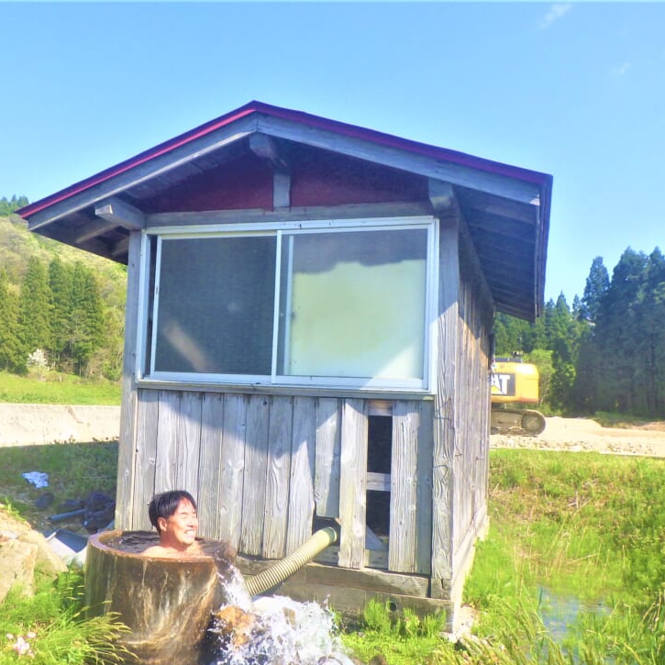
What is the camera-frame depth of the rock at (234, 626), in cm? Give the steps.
Edges: (234, 605), (234, 648)
Actual size across the line of sight ≈ 24.3 cm
Size in pixels = 648 − 605 = 43 px
Focal length ≈ 670 px
Distance = focal length × actual size ÷ size in pixels = 670 × 24.3 ÷ 43 = 378.6 cm
